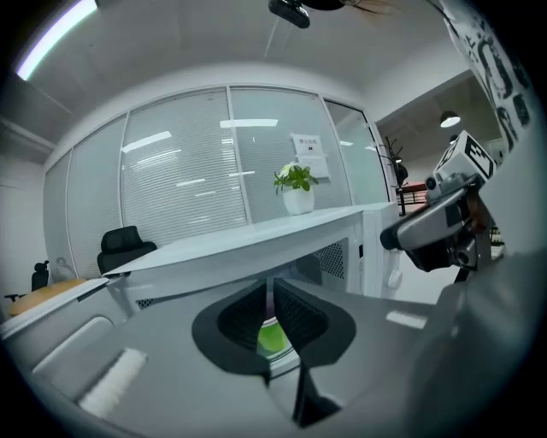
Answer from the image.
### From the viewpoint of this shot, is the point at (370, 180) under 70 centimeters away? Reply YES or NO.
NO

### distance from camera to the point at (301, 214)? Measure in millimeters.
about 337 millimeters

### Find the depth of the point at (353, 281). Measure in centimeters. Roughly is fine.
about 19 centimeters

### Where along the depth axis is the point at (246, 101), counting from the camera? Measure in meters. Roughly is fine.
about 1.00 meters

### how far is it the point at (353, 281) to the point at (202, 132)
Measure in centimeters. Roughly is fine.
about 132 centimeters

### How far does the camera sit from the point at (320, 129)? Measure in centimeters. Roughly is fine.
about 121 centimeters

